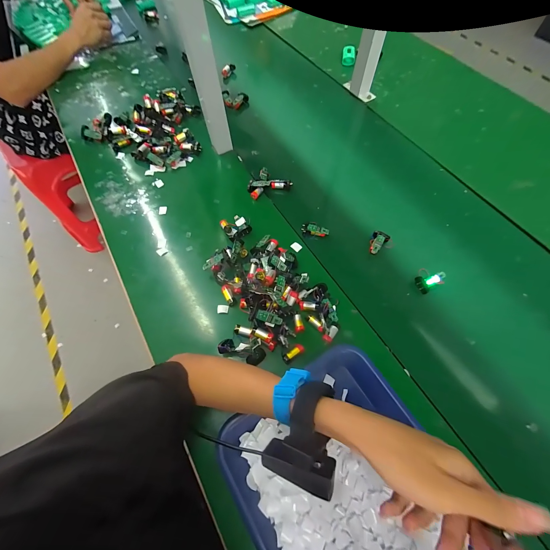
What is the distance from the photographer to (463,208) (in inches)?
22.40

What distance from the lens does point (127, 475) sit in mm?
211

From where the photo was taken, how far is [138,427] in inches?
9.30

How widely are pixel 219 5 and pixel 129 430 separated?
143.0 cm

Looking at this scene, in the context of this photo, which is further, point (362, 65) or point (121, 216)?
point (362, 65)

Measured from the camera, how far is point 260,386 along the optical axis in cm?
33.7

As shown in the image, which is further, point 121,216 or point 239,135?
point 239,135

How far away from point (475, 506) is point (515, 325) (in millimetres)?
617

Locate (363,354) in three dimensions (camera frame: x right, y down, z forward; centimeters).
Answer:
(13.5, 12.1, 39.6)

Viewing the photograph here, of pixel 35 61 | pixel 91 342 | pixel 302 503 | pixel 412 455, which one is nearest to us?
pixel 412 455

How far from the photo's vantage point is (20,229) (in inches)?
60.13

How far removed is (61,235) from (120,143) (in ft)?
3.654

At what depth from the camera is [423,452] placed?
0.209m

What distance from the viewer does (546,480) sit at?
0.541 metres

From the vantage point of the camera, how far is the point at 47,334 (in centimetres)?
119.3

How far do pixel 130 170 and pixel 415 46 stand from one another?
925mm

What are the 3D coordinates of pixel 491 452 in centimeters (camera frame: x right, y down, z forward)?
(55.5, 45.3, 66.3)

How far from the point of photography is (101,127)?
0.647m

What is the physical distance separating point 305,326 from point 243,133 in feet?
1.785

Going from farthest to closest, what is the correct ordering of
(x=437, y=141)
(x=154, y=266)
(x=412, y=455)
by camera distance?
(x=437, y=141) → (x=154, y=266) → (x=412, y=455)

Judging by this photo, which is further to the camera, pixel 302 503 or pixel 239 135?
pixel 239 135

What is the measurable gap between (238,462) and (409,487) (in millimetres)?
227

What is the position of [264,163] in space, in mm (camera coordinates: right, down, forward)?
(-27, -273, 635)
